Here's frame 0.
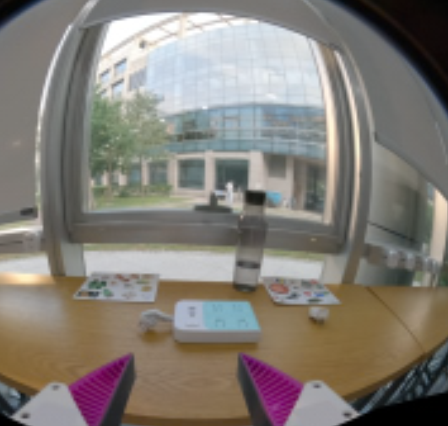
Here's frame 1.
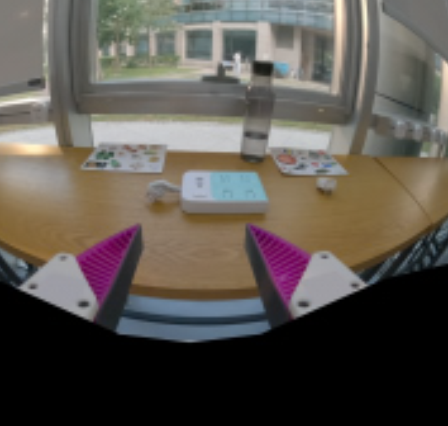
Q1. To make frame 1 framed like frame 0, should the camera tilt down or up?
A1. Up

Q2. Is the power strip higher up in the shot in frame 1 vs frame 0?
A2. Yes

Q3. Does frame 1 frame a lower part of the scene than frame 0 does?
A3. Yes

